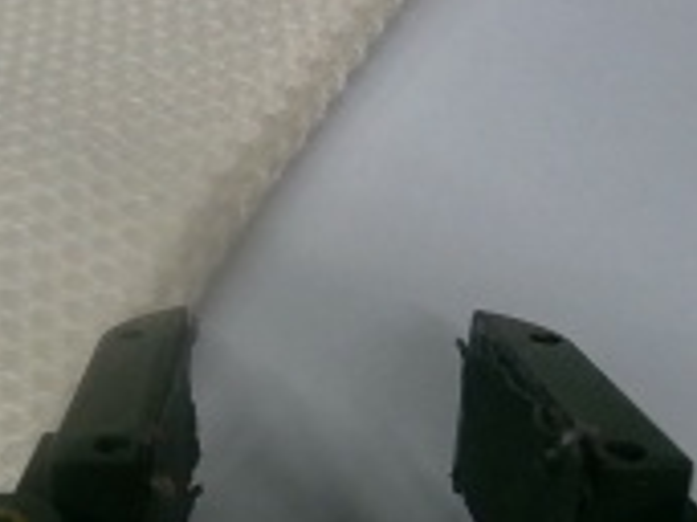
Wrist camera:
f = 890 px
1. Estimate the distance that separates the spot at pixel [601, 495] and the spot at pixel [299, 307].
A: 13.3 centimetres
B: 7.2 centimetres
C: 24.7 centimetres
B
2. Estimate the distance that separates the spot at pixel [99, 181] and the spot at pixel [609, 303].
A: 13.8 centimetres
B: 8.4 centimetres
B
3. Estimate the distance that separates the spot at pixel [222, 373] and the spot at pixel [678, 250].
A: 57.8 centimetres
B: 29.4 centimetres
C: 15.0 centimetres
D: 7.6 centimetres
D
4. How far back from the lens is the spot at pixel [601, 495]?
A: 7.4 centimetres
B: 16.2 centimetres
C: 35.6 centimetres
A
